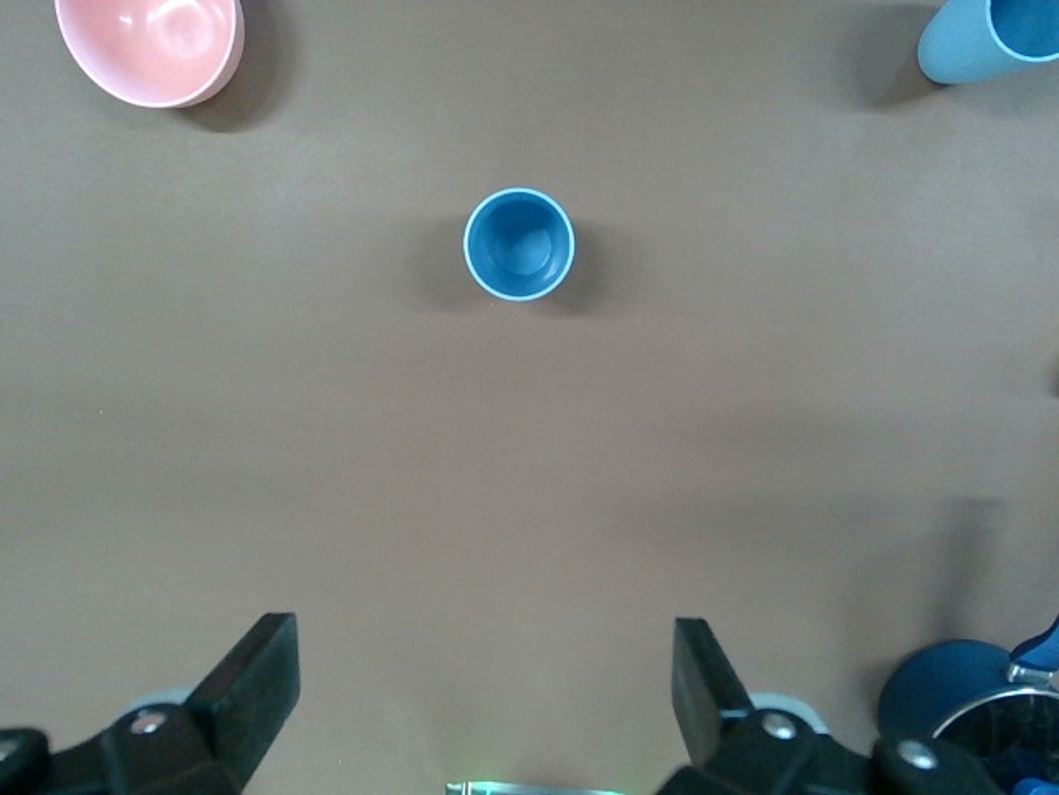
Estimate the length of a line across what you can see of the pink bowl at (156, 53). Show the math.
Physical size ≈ 12.6 cm
Edge pixels: (71, 53), (240, 53)
Size in the image = 240 − 71 = 169 px
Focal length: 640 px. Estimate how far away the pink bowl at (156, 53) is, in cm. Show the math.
Distance from the camera = focal length × physical size ÷ size in the image = 640 × 12.6 ÷ 169 = 47.7 cm
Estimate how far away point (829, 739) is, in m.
0.10
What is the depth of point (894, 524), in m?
0.61
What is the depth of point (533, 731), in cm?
67.1
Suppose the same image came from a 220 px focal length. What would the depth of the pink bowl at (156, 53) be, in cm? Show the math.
Distance from the camera = focal length × physical size ÷ size in the image = 220 × 12.6 ÷ 169 = 16.4 cm
